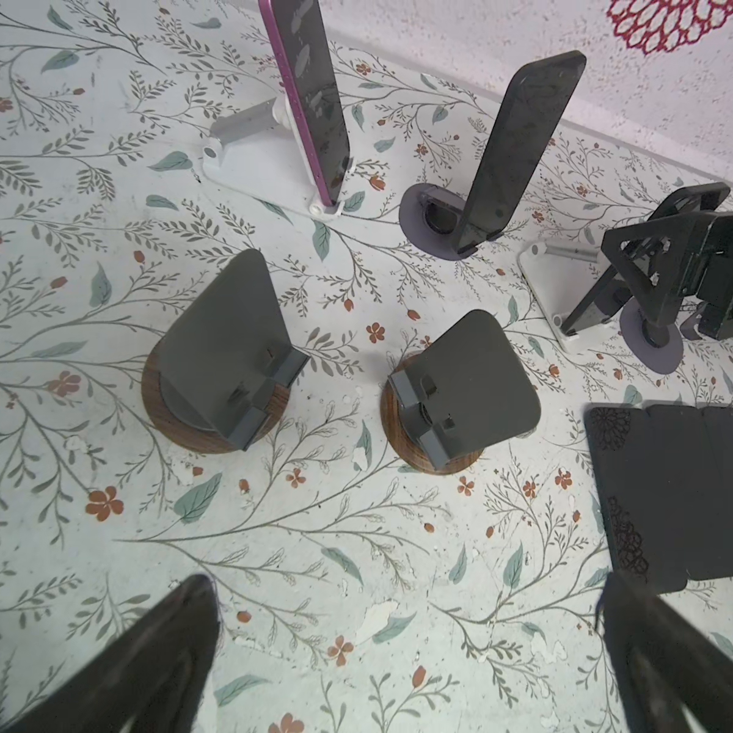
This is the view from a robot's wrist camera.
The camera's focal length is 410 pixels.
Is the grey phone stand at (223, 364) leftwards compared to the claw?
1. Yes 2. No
1.
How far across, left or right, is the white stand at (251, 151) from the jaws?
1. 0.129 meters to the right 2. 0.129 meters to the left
2.
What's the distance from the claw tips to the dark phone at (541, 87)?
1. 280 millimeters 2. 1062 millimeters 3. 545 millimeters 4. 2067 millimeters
1.
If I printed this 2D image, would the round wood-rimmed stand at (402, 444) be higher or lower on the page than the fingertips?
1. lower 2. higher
2.
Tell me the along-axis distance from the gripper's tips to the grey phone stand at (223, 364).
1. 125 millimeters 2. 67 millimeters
1.
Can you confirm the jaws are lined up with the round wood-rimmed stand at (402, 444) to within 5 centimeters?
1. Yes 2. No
2.
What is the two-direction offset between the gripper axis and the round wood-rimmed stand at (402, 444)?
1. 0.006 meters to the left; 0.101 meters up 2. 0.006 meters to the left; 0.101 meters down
2.
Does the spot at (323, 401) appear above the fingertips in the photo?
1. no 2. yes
2.
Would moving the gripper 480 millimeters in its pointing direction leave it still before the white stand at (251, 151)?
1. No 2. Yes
1.
